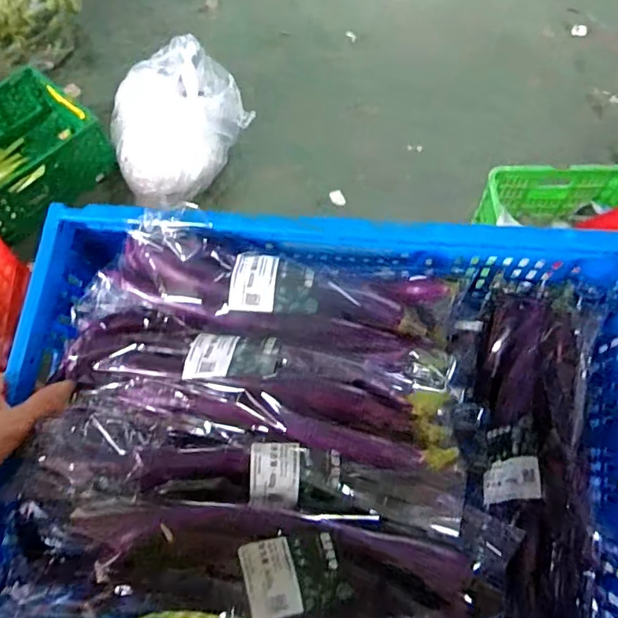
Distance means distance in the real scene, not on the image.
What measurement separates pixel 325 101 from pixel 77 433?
6.804 ft

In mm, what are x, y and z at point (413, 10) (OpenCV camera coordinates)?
(507, -1452, 2558)

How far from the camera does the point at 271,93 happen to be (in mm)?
2268

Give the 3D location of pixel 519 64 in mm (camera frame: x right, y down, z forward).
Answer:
(944, -1098, 2361)

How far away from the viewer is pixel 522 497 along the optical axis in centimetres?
52.0

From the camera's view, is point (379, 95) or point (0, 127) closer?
point (0, 127)

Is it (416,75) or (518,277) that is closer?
(518,277)

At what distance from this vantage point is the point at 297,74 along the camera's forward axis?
7.661 ft

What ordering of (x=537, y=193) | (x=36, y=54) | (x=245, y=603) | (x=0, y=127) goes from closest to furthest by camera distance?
(x=245, y=603)
(x=537, y=193)
(x=0, y=127)
(x=36, y=54)

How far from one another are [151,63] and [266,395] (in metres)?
1.766

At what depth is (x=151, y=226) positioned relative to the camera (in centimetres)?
51.6

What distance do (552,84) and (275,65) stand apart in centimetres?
122.0

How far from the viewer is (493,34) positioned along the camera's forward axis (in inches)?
97.58

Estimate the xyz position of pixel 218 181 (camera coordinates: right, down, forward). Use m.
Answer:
(-0.342, -0.481, 1.984)

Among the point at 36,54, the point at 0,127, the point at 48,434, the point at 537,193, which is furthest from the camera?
the point at 36,54

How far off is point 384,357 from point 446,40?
2444mm

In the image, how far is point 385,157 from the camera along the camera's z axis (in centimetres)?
207.8

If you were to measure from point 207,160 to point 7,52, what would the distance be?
1069 mm

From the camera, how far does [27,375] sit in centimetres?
51.1

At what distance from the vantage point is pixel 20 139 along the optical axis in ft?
6.779

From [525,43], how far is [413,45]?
51.9cm

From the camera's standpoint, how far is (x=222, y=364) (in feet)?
1.473

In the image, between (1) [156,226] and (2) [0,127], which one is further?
(2) [0,127]
